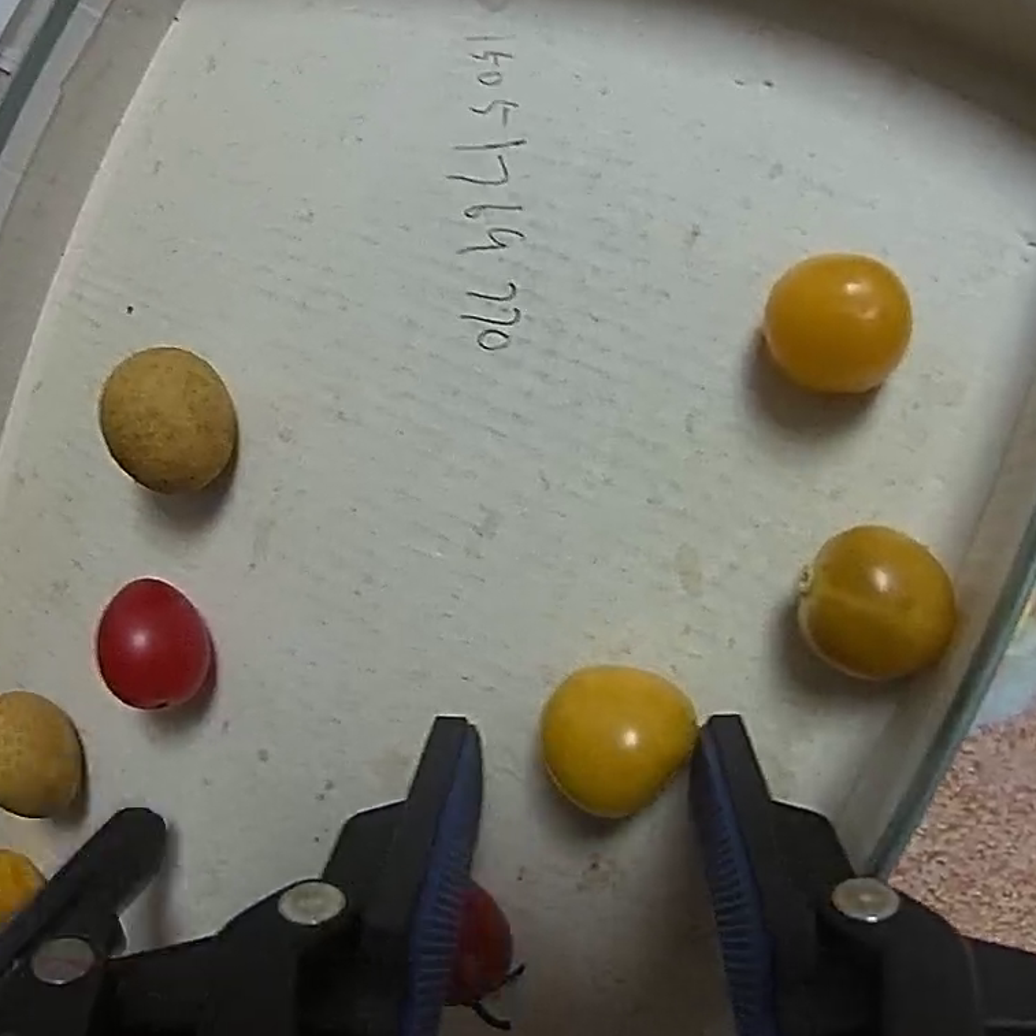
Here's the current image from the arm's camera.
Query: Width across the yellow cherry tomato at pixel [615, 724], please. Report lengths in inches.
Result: 0.8 inches
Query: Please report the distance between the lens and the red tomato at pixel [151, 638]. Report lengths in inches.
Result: 5.3 inches
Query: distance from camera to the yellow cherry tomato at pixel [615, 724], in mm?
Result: 116 millimeters
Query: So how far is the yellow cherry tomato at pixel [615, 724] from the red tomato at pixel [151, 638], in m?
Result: 0.084 meters
